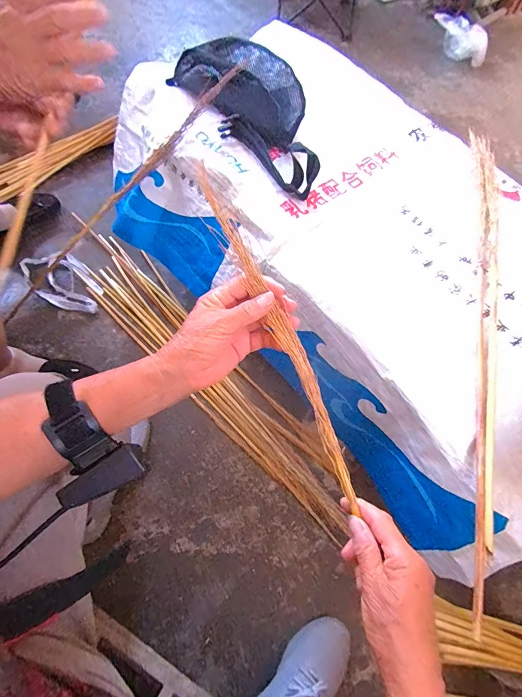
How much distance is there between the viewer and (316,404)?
337mm

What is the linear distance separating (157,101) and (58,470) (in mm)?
776

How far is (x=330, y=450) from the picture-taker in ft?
1.11

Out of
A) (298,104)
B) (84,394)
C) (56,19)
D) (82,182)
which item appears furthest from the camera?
(82,182)

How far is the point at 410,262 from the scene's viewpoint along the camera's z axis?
0.57 m

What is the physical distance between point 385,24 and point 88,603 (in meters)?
1.79

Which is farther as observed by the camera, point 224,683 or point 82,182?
point 82,182

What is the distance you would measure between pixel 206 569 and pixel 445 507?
0.41m

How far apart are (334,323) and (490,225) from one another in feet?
1.04

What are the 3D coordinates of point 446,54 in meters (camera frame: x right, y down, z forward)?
(0.644, -1.021, 1.244)

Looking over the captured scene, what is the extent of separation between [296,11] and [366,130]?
99.4cm

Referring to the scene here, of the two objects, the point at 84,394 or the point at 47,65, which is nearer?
the point at 84,394

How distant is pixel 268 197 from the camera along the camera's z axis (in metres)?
0.60

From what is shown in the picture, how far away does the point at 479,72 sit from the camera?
1.22 metres

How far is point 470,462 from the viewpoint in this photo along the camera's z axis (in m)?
0.45

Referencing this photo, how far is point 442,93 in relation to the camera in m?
1.18

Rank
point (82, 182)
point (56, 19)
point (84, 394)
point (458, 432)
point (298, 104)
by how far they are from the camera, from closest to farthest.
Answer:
1. point (84, 394)
2. point (56, 19)
3. point (458, 432)
4. point (298, 104)
5. point (82, 182)

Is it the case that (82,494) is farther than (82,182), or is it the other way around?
(82,182)

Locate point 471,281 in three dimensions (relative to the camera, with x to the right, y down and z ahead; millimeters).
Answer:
(325, -104, 554)

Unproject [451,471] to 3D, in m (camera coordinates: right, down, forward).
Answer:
(0.245, 0.158, 0.461)

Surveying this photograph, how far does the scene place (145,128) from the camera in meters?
0.76

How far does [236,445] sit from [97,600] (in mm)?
330

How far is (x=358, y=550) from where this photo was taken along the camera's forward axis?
30.6cm
